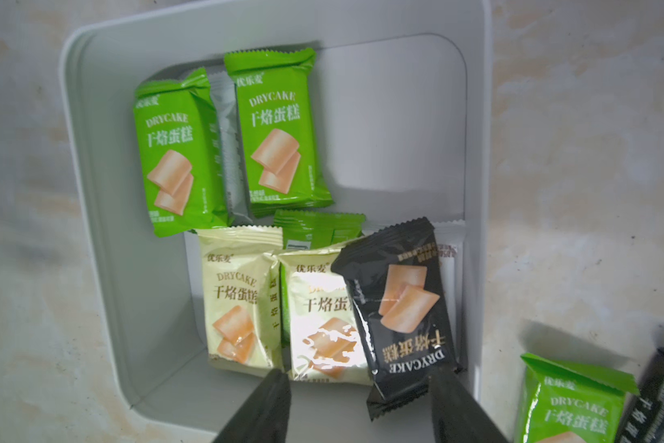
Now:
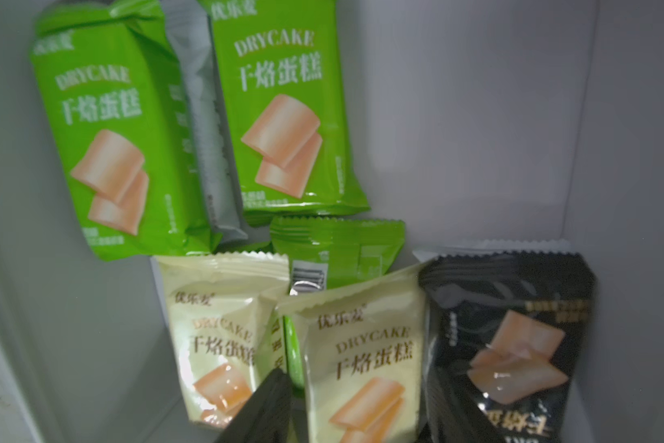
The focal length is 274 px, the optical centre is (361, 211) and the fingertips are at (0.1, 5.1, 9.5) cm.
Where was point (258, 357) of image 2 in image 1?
[260, 299]
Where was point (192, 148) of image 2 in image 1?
[220, 161]
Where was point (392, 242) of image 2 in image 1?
[354, 228]
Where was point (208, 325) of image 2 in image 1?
[227, 277]
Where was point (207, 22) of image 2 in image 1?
[234, 87]
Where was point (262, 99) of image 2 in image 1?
[264, 131]
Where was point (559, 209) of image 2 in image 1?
[459, 198]
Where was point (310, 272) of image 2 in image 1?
[298, 247]
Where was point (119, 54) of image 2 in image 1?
[183, 107]
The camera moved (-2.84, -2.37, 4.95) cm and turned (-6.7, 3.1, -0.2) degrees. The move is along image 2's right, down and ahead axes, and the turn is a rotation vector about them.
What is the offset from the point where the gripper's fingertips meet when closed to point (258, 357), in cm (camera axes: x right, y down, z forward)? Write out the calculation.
Same point in image 1: (260, 299)
Lens distortion: small
With the camera's turn undone = (260, 299) rotated by (6.7, -3.1, 0.2) degrees = (246, 266)
Parallax in y = 266 - 357 = -91 px
Pixels from centre = 266 - 211 = 55 px
Depth = (focal length * move down - pixels from centre * move ahead) / parallax = (274 * (-2.37) - 55 * 4.95) / (-91) = (-649.38 - 272.25) / (-91) = -921.63 / (-91) = 10.1 cm
Right of the camera: about -3.8 cm
Down from the camera: about 5.0 cm
Offset = (right, down, depth) - fingertips = (-3.8, 5.0, 10.1) - (0.1, 5.1, 9.5) = (-3.9, -0.1, 0.6) cm
Would closing now pinch that exact spot? maybe
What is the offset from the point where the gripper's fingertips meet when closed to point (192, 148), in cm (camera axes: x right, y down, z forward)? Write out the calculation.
Same point in image 1: (220, 161)
Lens distortion: small, but non-square pixels can throw off triangulation
Depth: about 9.6 cm
Right of the camera = (x - centre x) * depth / focal length = (192 - 361) * 9.6 / 274 = -5.9 cm
Down from the camera = (y - centre y) * depth / focal length = (148 - 211) * 9.6 / 274 = -2.2 cm
Offset = (right, down, depth) - fingertips = (-5.9, -2.2, 9.6) - (0.1, 5.1, 9.5) = (-6.0, -7.3, 0.1) cm
Would closing now pinch that exact spot? no
